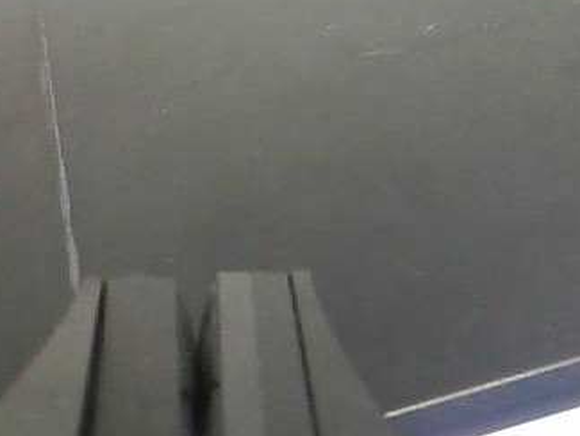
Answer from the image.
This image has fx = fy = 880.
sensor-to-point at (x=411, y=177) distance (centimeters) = 33
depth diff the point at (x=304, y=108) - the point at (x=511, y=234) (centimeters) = 6
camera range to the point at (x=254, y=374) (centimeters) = 9
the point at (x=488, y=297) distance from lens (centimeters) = 29
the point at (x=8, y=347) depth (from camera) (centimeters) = 29
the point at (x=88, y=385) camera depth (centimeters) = 9
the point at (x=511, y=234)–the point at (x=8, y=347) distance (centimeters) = 17
